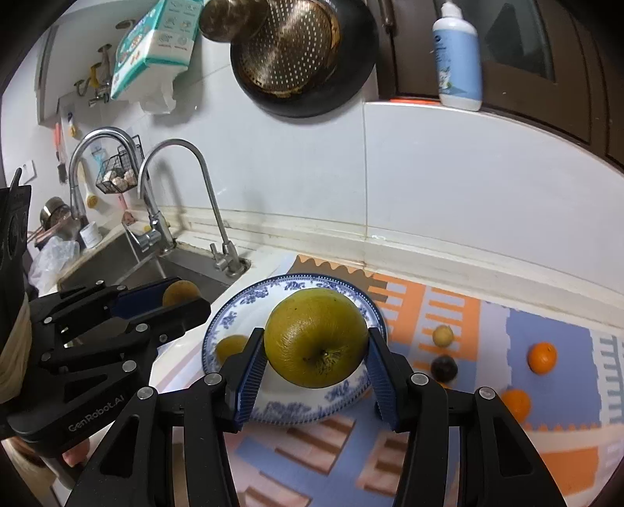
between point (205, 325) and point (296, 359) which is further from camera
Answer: Point (205, 325).
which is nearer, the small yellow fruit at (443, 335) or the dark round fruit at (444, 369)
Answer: Should be the dark round fruit.
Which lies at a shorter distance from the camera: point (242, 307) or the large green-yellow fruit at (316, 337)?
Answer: the large green-yellow fruit at (316, 337)
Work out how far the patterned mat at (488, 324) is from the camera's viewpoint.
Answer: About 0.252m from the camera.
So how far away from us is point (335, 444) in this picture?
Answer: Maybe 0.175m.
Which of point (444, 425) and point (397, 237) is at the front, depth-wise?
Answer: point (444, 425)
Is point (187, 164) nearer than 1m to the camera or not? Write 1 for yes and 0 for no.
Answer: 1
